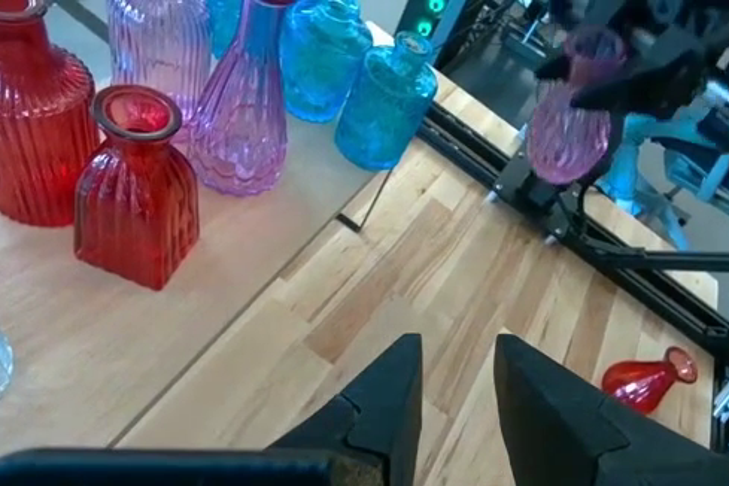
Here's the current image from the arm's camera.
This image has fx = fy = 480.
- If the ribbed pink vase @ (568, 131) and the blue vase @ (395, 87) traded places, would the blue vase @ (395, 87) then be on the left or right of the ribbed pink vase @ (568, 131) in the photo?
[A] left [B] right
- [B] right
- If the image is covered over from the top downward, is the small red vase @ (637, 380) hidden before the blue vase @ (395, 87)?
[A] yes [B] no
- [B] no
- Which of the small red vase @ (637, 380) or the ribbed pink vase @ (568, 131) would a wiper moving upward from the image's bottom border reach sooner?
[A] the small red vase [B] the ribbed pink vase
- [A] the small red vase
